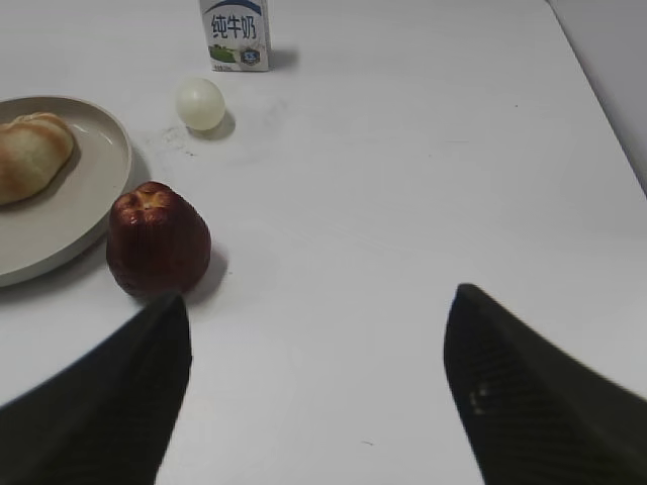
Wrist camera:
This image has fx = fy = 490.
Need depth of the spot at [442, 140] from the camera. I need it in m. about 0.50 m
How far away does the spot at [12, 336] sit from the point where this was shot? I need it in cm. about 39 cm
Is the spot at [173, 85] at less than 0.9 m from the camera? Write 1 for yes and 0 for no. 1
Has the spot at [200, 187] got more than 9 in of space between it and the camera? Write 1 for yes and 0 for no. 1
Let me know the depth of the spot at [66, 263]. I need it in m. about 0.42 m
